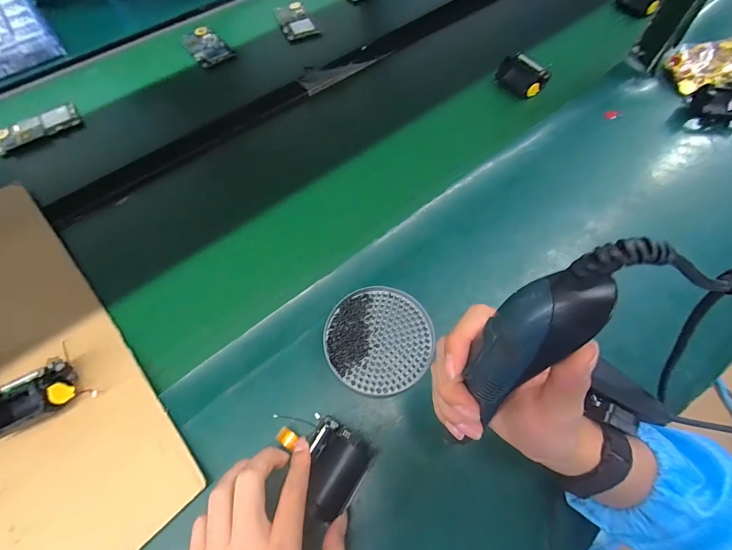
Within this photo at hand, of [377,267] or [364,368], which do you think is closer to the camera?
[364,368]

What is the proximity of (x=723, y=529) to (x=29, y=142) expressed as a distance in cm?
91.4

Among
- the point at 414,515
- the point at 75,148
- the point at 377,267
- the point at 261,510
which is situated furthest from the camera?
the point at 75,148

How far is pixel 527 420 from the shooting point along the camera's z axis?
0.741 ft

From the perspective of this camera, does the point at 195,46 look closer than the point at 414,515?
No

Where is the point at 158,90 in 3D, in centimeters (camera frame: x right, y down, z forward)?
(-35.7, -31.6, 59.6)

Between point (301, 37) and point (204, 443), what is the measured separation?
697mm

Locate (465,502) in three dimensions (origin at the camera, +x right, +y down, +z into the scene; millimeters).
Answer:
(87, 199, 304)

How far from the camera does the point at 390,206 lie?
470mm

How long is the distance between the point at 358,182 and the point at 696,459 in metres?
0.430

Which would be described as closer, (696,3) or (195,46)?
(696,3)

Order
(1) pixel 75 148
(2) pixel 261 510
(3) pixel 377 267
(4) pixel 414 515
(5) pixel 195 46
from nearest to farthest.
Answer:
(2) pixel 261 510, (4) pixel 414 515, (3) pixel 377 267, (1) pixel 75 148, (5) pixel 195 46

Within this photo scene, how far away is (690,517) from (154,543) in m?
0.423

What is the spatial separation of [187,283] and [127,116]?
0.366 meters

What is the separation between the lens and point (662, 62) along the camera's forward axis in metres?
0.567

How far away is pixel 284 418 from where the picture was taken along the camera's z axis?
34.6 centimetres

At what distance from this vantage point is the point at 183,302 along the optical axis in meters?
0.419

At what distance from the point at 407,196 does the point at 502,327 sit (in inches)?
12.49

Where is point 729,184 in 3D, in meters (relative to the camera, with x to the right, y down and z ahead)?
(0.781, -0.194, 0.745)

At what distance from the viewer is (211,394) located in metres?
0.356

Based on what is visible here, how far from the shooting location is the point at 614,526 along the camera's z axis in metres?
0.276

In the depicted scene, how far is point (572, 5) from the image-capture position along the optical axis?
758 millimetres

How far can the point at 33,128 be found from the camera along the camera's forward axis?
21.42 inches
